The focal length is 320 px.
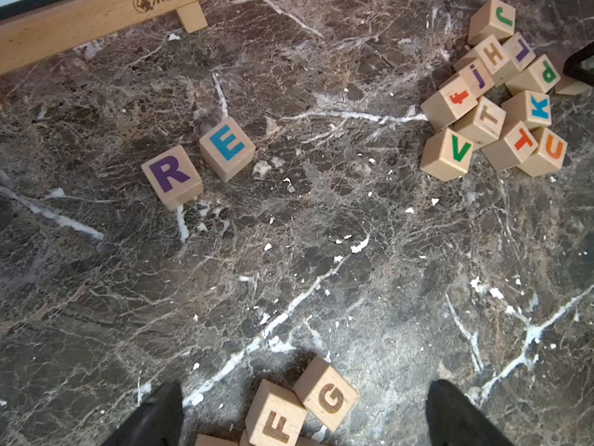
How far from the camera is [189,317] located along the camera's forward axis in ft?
0.759

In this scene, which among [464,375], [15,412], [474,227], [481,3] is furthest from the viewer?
[481,3]

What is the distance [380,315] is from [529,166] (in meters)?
0.210

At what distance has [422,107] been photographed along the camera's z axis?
300 mm

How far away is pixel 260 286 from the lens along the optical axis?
0.807 ft

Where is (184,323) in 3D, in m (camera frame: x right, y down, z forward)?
(-0.081, 0.068, 0.230)

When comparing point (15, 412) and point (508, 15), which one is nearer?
point (15, 412)

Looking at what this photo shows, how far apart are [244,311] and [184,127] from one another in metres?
0.141

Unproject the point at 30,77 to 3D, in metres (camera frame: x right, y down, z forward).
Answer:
(-0.190, -0.098, 0.225)

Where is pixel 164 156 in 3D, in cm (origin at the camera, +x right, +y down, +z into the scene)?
(-8.9, -4.2, 21.3)

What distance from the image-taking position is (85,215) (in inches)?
8.79

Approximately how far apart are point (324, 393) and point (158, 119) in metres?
0.224

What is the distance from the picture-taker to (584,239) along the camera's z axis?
333 millimetres

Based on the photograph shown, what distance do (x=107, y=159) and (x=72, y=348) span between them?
123 mm

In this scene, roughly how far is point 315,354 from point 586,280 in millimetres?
299

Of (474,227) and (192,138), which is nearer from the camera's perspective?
(192,138)

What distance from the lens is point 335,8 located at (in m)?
0.294

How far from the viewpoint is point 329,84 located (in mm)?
282

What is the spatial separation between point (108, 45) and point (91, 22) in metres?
0.058

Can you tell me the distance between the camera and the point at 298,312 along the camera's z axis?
0.823 feet

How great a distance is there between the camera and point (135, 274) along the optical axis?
0.226m

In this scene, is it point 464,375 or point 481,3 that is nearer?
point 464,375

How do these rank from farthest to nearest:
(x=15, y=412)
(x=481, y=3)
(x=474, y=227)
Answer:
(x=481, y=3) > (x=474, y=227) > (x=15, y=412)
